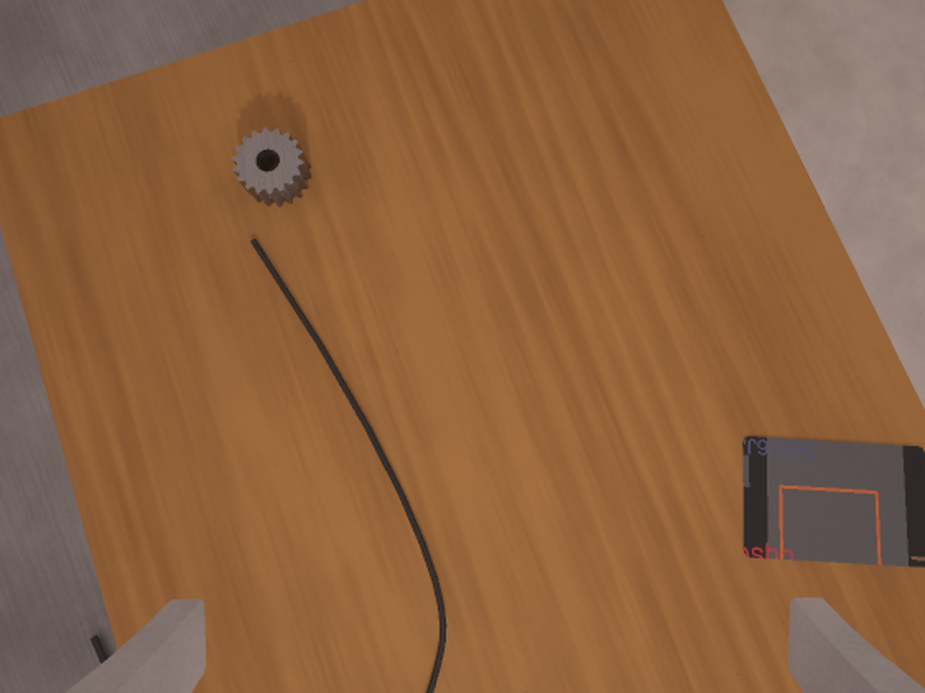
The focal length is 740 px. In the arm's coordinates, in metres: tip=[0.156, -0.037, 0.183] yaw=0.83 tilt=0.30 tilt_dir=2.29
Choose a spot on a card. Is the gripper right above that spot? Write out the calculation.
Card: at (835, 502)
Spot straight below the gripper: (482, 523)
Gap right in the image ≈ 0.162 m
Gap up in the image ≈ 0.008 m
Image right, in the arm's axes = (cos(yaw), sin(yaw)) = (cos(0.83), sin(0.83)) = (0.675, 0.738)
Image up, in the arm's axes = (-sin(yaw), cos(yaw)) = (-0.738, 0.675)
Move = gap right * image right + gap up * image up = 0.162 * (0.675, 0.738) + 0.008 * (-0.738, 0.675) = (0.103, 0.125) m
Goal = tip + move = (0.156, -0.037) + (0.103, 0.125) = (0.259, 0.088) m
Distance to move = sqrt(0.103^2 + 0.125^2) = 0.162 m
Lined up (within 0.02 m)? 0.162 >= 0.02, so no
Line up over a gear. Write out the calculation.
Gear: at (265, 158)
Spot straight below the gripper: (482, 523)
Gap right in the image ≈ -0.104 m
Gap up in the image ≈ 0.169 m
Image right, in the arm's axes = (cos(yaw), sin(yaw)) = (cos(0.83), sin(0.83)) = (0.675, 0.738)
Image up, in the arm's axes = (-sin(yaw), cos(yaw)) = (-0.738, 0.675)
Move = gap right * image right + gap up * image up = -0.104 * (0.675, 0.738) + 0.169 * (-0.738, 0.675) = (-0.195, 0.037) m
Goal = tip + move = (0.156, -0.037) + (-0.195, 0.037) = (-0.039, 0.000) m
Distance to move = sqrt((-0.195)^2 + 0.037^2) = 0.198 m
Lined up before moving (within 0.02 m)? 0.198 >= 0.02, so no
